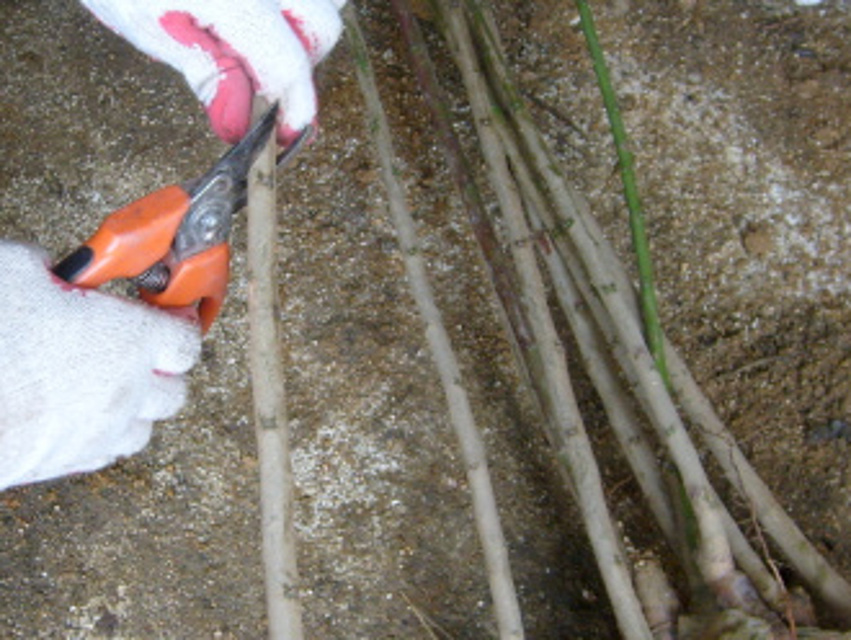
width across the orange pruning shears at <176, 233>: 6.2 cm
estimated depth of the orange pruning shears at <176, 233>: 69.9 cm
